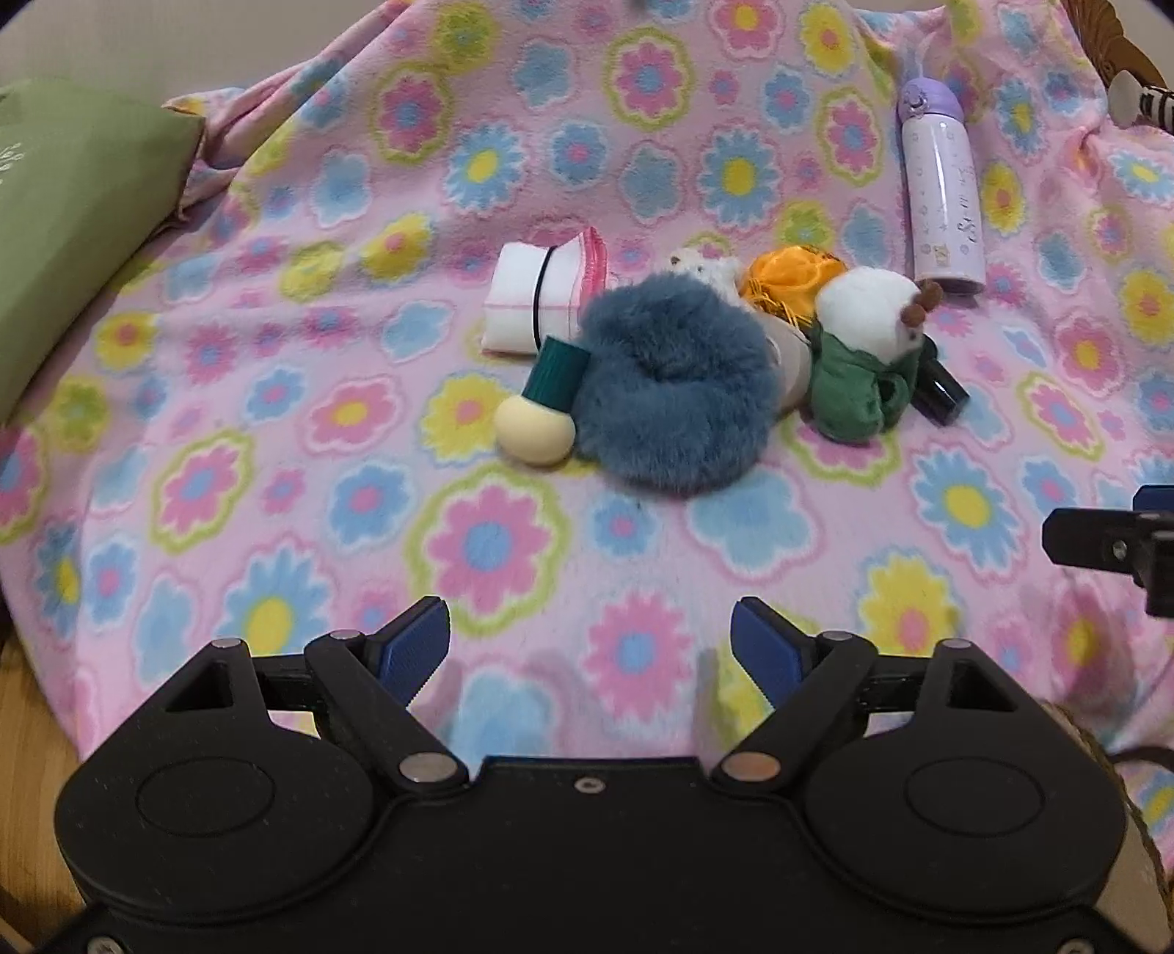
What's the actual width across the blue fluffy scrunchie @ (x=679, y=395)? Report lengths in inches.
Around 3.5 in
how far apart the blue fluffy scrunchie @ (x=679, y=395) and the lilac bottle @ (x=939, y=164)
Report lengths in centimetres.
Around 33.5 cm
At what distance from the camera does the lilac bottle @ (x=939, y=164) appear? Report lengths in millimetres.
Around 318 mm
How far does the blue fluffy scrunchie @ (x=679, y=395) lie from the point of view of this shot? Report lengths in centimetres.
Around 23.1 cm
